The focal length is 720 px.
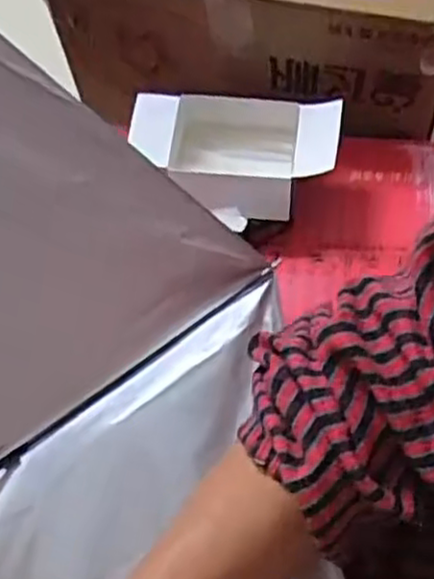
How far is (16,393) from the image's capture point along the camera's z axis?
0.401 meters

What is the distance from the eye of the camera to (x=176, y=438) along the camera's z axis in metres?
0.406

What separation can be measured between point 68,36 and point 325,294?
382 millimetres

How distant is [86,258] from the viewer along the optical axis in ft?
1.292

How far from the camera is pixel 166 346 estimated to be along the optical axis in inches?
16.09

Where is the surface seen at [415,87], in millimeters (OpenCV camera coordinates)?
(209, -208, 769)

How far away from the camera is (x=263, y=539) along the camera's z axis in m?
0.311

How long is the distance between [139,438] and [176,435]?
0.067 feet

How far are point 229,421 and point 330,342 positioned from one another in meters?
0.131

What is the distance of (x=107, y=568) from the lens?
1.274ft

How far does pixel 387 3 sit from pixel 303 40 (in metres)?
0.088

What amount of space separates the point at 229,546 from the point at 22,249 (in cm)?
18.7

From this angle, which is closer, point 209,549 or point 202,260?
point 209,549

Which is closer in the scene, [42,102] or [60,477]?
[42,102]

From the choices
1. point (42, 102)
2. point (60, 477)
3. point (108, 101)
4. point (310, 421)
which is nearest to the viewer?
point (310, 421)

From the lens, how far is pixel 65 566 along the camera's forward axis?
1.273 ft

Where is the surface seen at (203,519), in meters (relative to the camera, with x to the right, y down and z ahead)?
(-0.006, 0.104, 0.314)

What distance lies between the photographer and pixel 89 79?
2.772ft

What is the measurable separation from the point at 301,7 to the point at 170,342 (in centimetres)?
45.6

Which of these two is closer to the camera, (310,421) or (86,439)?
(310,421)

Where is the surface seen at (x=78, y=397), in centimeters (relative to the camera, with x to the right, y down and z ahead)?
(-7.8, 6.2, 40.9)

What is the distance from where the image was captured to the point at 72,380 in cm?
40.7

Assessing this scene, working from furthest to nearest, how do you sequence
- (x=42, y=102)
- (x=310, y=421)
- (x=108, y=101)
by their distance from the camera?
(x=108, y=101) → (x=42, y=102) → (x=310, y=421)
